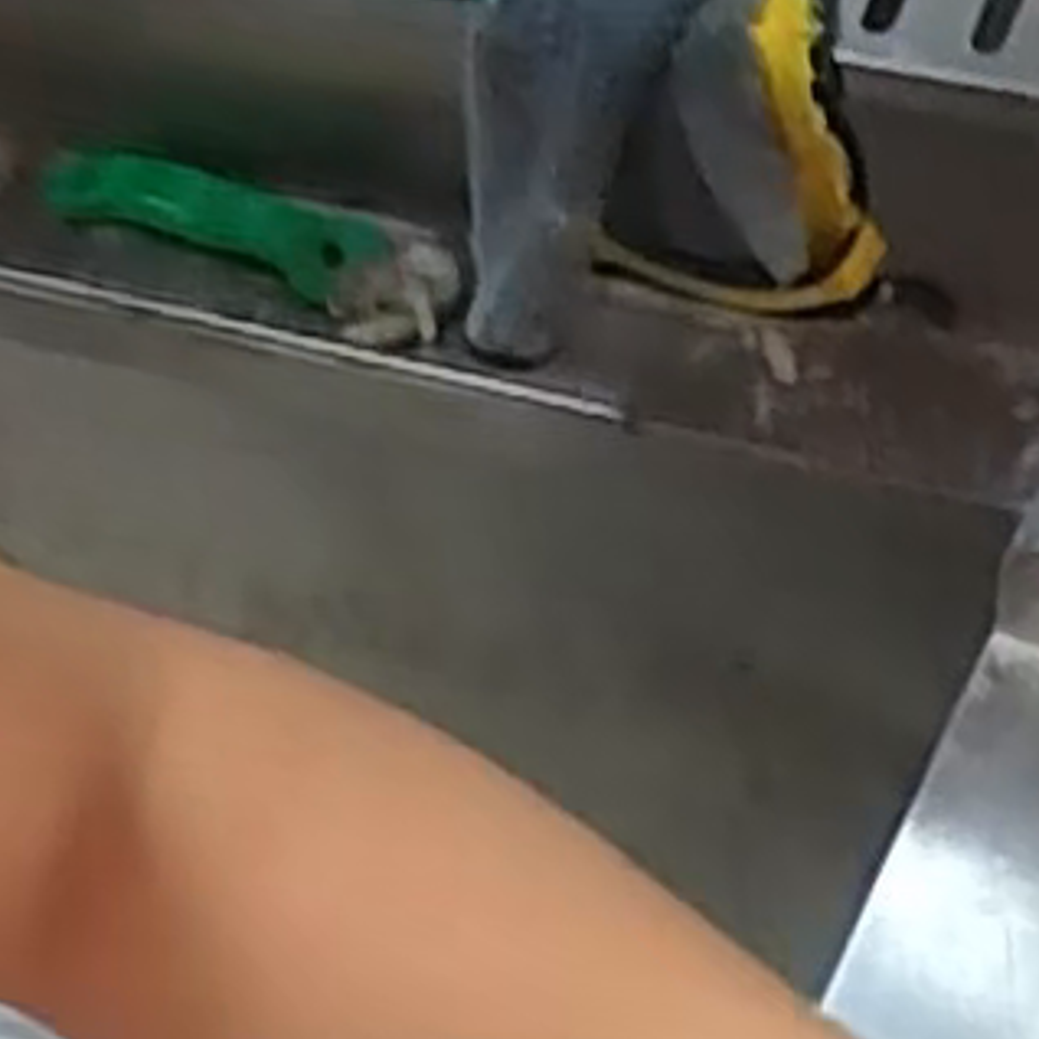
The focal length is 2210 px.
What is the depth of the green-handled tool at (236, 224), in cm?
78.8
